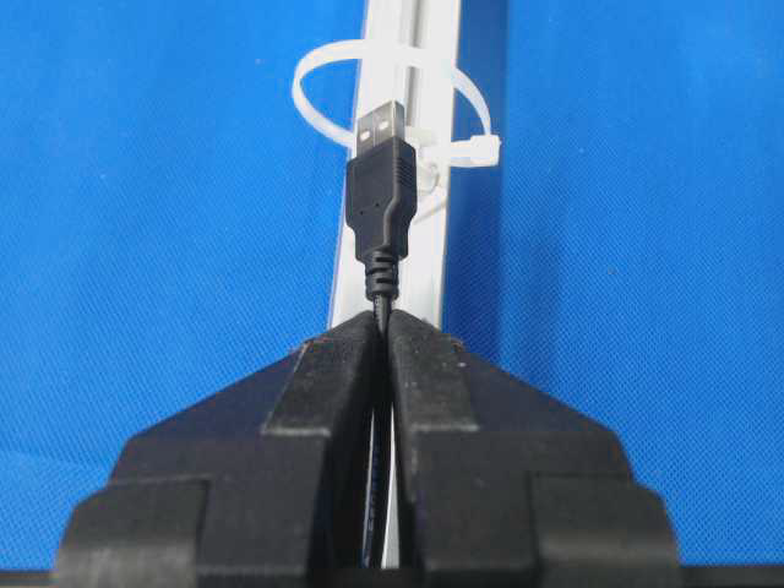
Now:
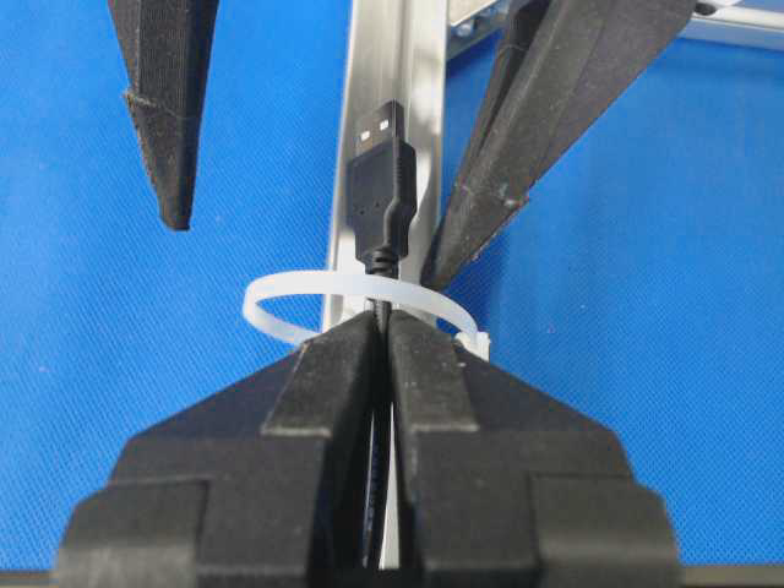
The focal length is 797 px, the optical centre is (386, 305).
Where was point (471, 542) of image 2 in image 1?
on the gripper
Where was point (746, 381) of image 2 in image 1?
[723, 219]
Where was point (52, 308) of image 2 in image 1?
[109, 130]
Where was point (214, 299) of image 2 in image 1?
[253, 130]
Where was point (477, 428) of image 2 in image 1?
on the gripper
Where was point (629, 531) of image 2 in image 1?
on the gripper
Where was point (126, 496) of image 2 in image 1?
on the gripper
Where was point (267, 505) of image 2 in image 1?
on the gripper
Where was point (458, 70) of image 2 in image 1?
out of view
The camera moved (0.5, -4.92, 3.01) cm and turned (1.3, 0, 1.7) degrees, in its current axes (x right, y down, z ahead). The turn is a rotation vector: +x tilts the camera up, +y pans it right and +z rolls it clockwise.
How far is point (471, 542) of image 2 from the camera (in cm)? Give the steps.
Match in image 1: it moves with the camera, so can't triangulate
Estimated depth ~ 7.7 cm
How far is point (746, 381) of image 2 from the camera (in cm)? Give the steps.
Match in image 1: (723, 219)
Lens distortion: small
With the camera's turn undone = (723, 219) rotated by (-1.3, 0, -1.7) degrees = (720, 227)
Disparity in y = 227 - 381 = -154 px
Pixels from centre = 227 - 305 = -78 px
Depth = (focal length * move down - pixels from centre * move ahead) / disparity = (797 * (-4.92) - (-78) * 3.01) / (-154) = (-3921.24 - (-234.78)) / (-154) = -3686.46 / (-154) = 23.9 cm
